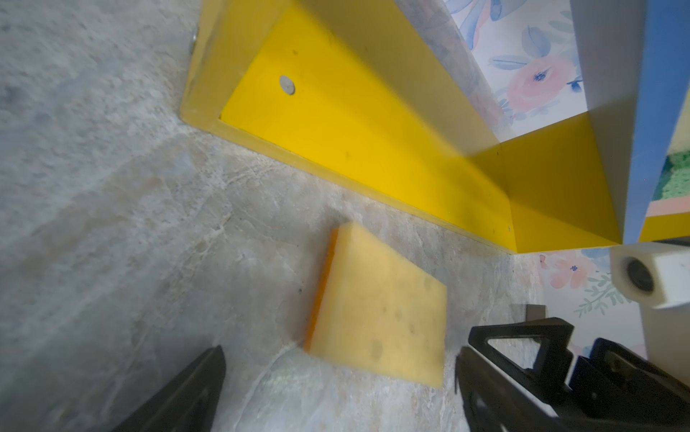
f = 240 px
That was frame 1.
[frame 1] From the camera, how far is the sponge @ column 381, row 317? 14.1 cm from the camera.
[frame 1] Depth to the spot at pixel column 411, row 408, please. I'd say 17.7 cm.
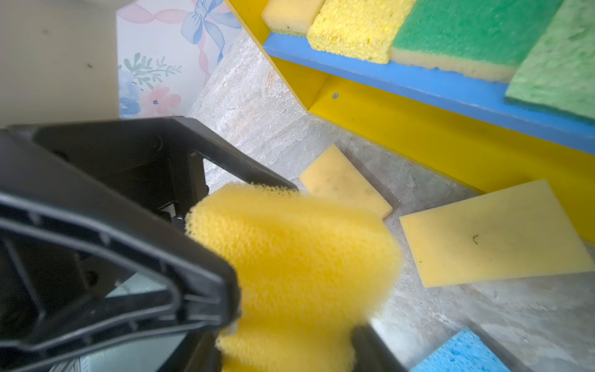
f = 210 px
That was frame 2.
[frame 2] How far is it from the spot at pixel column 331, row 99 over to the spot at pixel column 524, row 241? I get 26.3 cm.
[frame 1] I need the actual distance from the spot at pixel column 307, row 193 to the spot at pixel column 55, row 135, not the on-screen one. About 10.0 cm.
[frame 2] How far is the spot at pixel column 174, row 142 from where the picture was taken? It's roughly 11.2 cm from the lens.
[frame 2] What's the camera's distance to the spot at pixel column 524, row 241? Around 17.8 cm.
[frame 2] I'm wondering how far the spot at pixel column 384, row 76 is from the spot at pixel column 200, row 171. Around 14.6 cm, point to point.
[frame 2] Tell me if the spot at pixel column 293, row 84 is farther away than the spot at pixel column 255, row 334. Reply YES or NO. YES
